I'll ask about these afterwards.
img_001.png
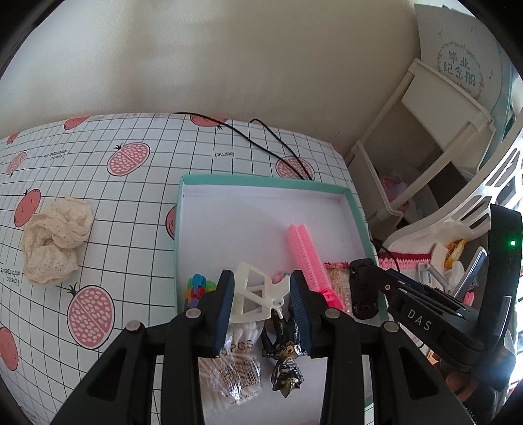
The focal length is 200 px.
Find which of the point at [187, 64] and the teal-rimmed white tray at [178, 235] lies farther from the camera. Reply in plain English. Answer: Given the point at [187, 64] and the teal-rimmed white tray at [178, 235], the farther one from the lens is the point at [187, 64].
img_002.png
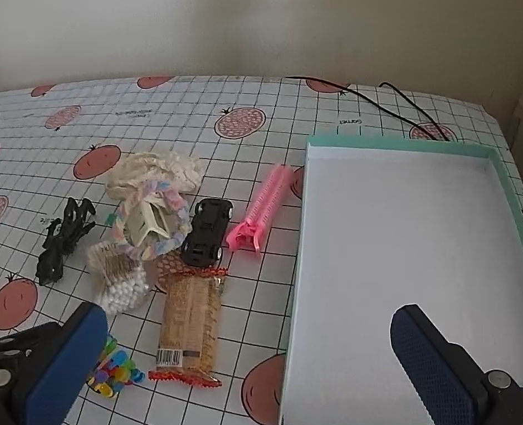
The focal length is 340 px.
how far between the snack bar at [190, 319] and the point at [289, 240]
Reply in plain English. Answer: The segment joining the snack bar at [190, 319] and the point at [289, 240] has a length of 11.9cm.
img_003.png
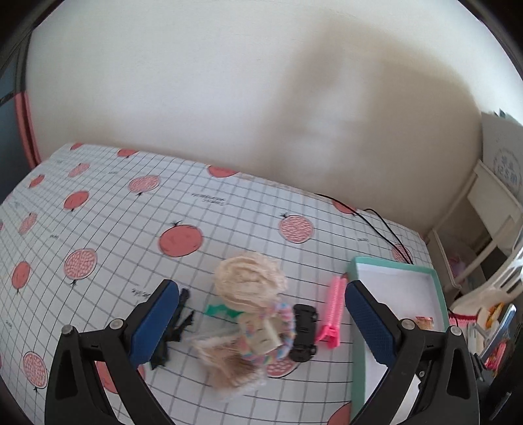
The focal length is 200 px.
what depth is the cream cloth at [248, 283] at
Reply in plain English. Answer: The camera sees the cream cloth at [248, 283] at a depth of 20.6cm.
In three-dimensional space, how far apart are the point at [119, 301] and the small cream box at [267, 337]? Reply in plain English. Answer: The actual distance between the point at [119, 301] and the small cream box at [267, 337] is close to 19.4cm.
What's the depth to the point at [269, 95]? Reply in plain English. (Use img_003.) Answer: The distance between the camera and the point at [269, 95] comes out to 36.6cm.
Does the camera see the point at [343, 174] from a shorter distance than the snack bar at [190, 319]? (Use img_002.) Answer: No
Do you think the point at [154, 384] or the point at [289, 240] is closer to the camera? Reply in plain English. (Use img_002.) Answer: Of the point at [154, 384] and the point at [289, 240], the camera is closer to the point at [154, 384].
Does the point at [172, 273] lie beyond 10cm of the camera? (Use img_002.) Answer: Yes
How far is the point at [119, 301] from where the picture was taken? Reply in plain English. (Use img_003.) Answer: The distance between the camera and the point at [119, 301] comes out to 20.2cm.
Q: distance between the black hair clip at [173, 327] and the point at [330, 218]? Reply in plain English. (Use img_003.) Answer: From the black hair clip at [173, 327] to the point at [330, 218] it is 33.9cm.
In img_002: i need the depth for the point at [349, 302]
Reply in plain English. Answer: The z-distance from the camera to the point at [349, 302] is 26.9cm.
